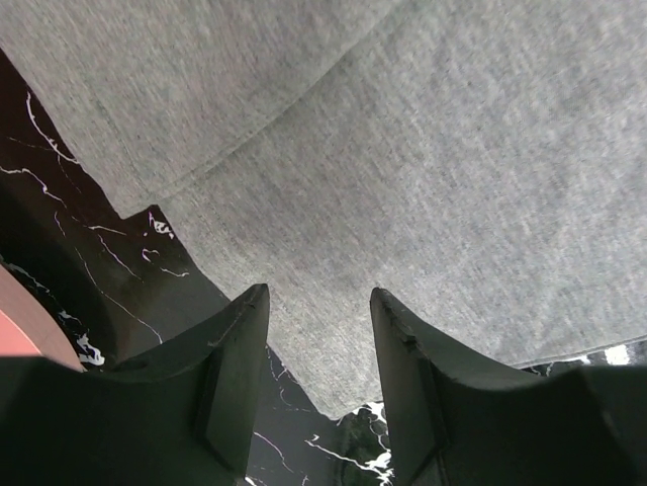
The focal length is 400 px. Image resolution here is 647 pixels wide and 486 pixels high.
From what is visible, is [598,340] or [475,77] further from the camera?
[598,340]

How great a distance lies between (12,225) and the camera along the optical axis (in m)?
0.181

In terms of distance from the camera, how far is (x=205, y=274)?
0.181m

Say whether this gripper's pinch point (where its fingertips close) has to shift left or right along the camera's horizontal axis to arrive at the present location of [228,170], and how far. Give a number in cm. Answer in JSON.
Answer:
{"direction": "left", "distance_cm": 3.6}

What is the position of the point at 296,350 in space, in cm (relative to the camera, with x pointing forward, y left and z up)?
(19.8, 1.4, -5.2)

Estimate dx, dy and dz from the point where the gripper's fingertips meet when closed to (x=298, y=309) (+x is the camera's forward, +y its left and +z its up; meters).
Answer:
(0.035, 0.010, -0.010)

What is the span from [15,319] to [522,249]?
21.7cm

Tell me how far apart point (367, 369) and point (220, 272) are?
0.087 meters

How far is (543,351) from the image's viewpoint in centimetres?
17.8

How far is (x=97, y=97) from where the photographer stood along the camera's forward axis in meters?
0.145

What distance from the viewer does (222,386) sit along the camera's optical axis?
85 millimetres

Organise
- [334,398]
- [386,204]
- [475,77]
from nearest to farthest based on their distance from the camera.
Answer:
[475,77] → [386,204] → [334,398]

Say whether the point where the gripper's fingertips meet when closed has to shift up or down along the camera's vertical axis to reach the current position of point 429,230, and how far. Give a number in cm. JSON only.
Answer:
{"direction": "up", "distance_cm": 2.6}

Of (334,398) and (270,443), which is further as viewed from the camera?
(270,443)

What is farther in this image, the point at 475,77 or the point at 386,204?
the point at 386,204

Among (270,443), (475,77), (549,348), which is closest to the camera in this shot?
(475,77)

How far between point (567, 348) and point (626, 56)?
4.70 inches

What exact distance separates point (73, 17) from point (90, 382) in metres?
0.143

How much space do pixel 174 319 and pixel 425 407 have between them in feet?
0.510

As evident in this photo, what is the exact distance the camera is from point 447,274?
164mm

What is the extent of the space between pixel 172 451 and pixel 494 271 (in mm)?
137

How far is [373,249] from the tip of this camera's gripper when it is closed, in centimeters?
3.1

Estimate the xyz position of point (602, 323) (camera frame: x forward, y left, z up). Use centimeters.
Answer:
(16.6, -11.8, -3.3)

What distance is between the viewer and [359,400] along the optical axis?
211 millimetres

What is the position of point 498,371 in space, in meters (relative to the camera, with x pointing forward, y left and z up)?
(0.075, -0.033, -0.024)

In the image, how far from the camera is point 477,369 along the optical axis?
76 mm

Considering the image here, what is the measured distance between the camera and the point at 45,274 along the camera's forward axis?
0.195 m
